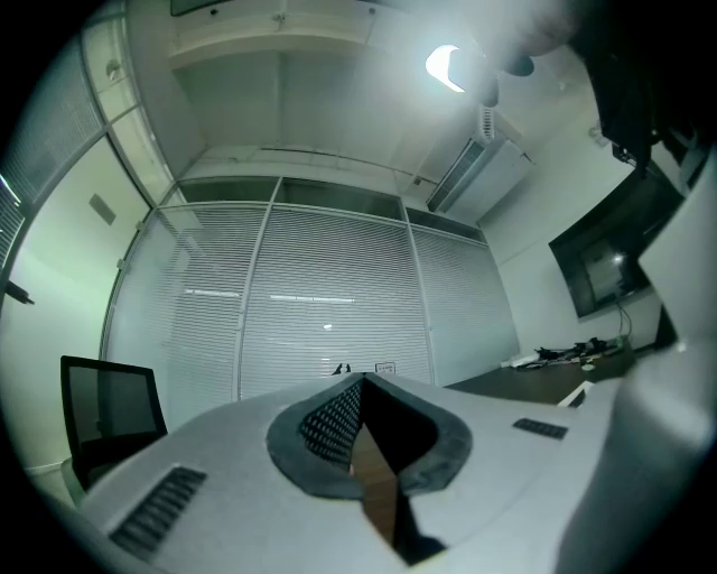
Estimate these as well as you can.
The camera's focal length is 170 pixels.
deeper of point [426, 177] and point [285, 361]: point [426, 177]
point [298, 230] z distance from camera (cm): 126
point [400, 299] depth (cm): 128
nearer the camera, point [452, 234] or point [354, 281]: point [354, 281]
